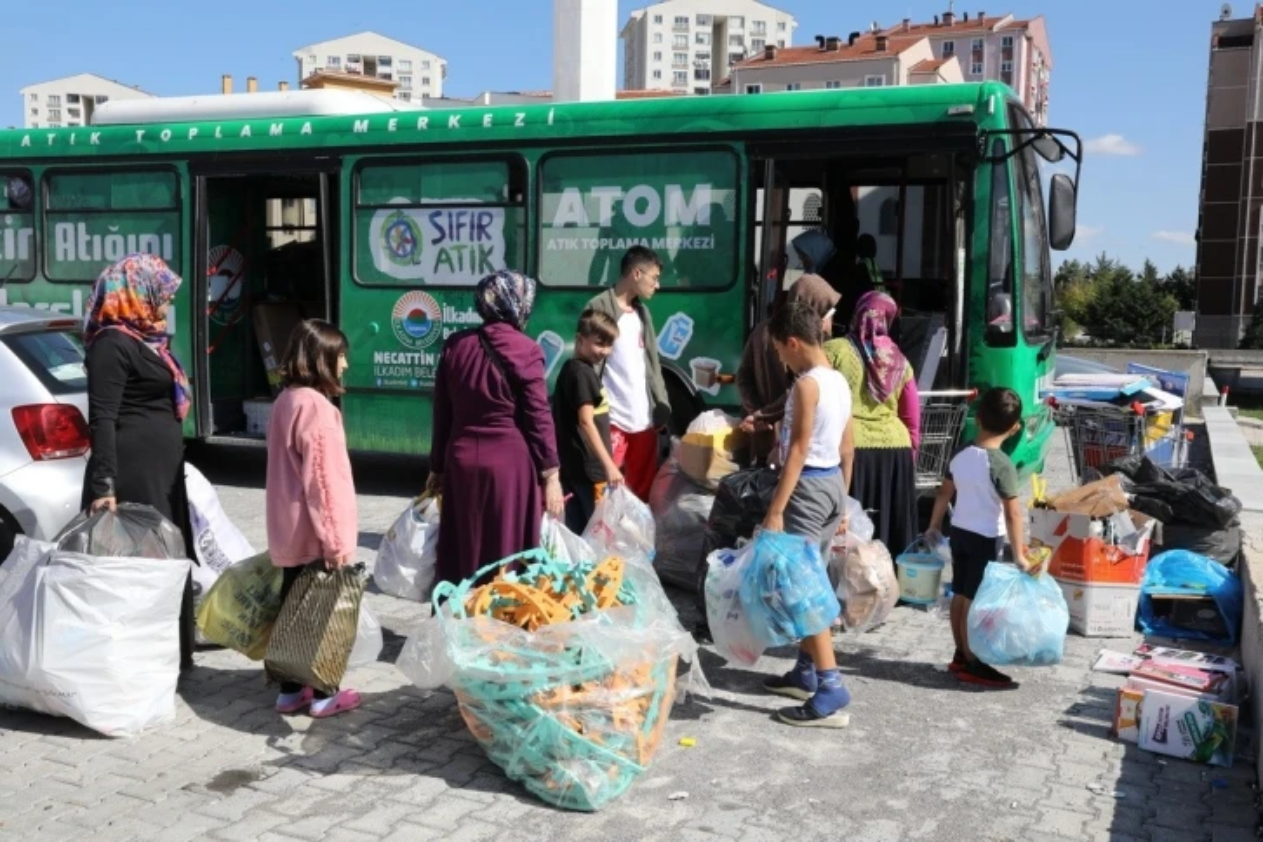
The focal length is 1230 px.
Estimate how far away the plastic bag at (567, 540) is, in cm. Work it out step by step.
Edge pixels: (541, 518), (594, 561)
Real size ≈ 28.6 cm
Size in pixels = √((594 − 541)² + (561 − 518)²) = 68 px
Distance from the camera = focal length × real size ÷ size in pixels = 1230 × 28.6 ÷ 68 = 517.3 cm
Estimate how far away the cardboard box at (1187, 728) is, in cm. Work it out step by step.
Edge pixels: (1140, 719), (1235, 736)
Real size ≈ 36.1 cm
Size in pixels = √((1235 − 1140)² + (736 − 719)²) = 97 px
Distance from the camera = focal length × real size ÷ size in pixels = 1230 × 36.1 ÷ 97 = 457.8 cm
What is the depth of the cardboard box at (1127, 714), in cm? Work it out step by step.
Edge pixels: (1130, 687), (1124, 741)
Real size ≈ 20.8 cm
Size in pixels = √((1130 − 1124)² + (741 − 687)²) = 54 px
Distance from the camera = focal length × real size ÷ size in pixels = 1230 × 20.8 ÷ 54 = 473.8 cm
